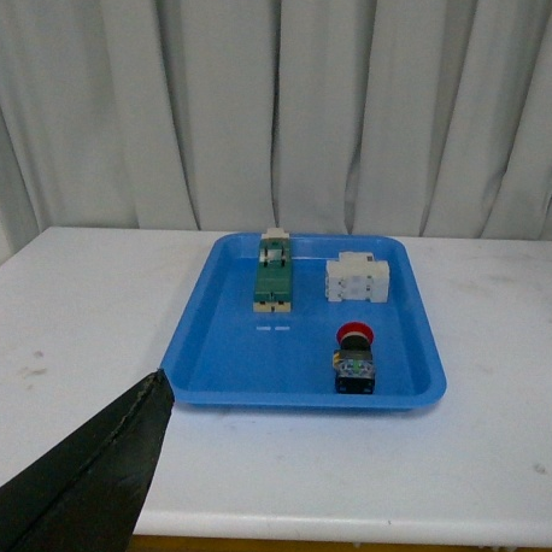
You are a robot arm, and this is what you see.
Do we move right or left to line up with the blue tray at 233,356?
left

Where along the depth axis is the blue tray at 233,356, counting from the camera (millimetres)? Number only.
505

